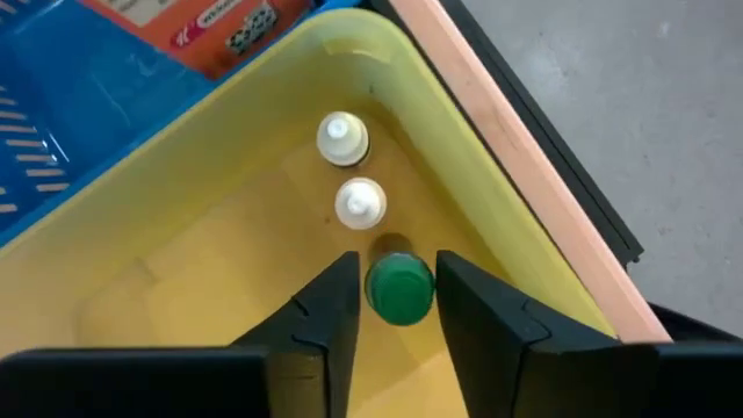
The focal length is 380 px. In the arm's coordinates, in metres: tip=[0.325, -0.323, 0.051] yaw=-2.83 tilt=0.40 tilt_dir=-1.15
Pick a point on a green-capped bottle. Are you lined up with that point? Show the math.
Green-capped bottle: pixel (399, 289)
Where the gripper would land: (404, 270)
Error right in the picture ≈ -0.002 m
Error up in the picture ≈ -0.004 m
Picture right, in the arm's axes = (cos(yaw), sin(yaw)) = (cos(-2.83), sin(-2.83)) = (-0.952, -0.307)
Picture up, in the arm's axes = (-sin(yaw), cos(yaw)) = (0.307, -0.952)
Move = error right * picture right + error up * picture up = -0.002 * (-0.952, -0.307) + (-0.004) * (0.307, -0.952) = (0.001, 0.004) m
Goal = tip + move = (0.325, -0.323) + (0.001, 0.004) = (0.326, -0.319) m
Length of the move = sqrt(0.001^2 + 0.004^2) = 0.004 m
Lined up (within 0.02 m)? 0.004 < 0.02, so yes
